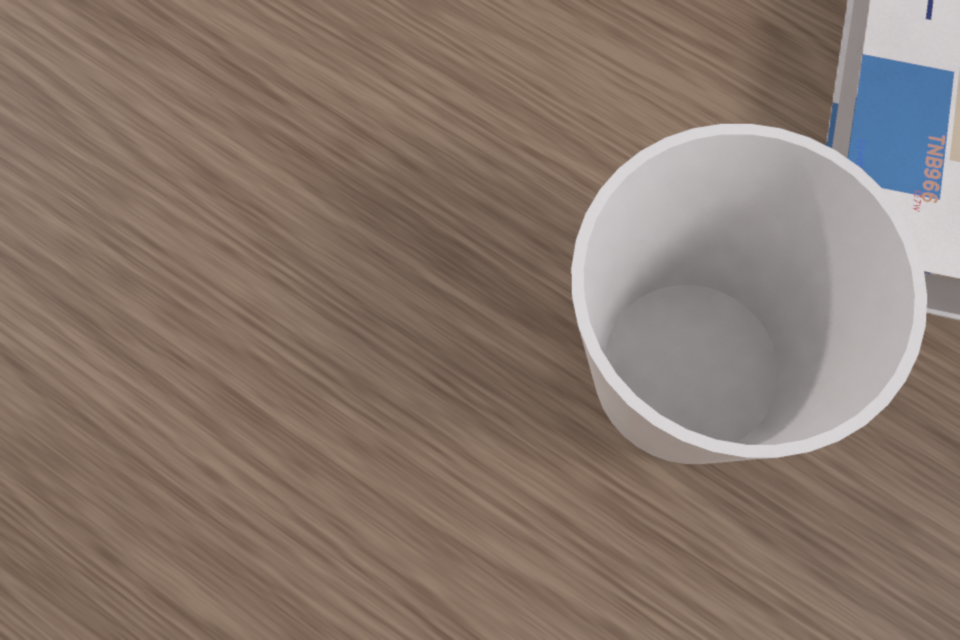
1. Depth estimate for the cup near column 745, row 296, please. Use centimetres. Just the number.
34.5
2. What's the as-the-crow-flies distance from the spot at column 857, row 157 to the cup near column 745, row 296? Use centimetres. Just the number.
5.5
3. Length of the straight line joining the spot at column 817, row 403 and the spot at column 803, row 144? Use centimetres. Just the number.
7.2
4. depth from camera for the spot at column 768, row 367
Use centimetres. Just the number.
34.3
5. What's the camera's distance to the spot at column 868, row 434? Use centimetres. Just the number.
34.1
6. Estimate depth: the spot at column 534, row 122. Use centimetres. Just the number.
37.5
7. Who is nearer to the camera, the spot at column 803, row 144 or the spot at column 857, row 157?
spot at column 803, row 144
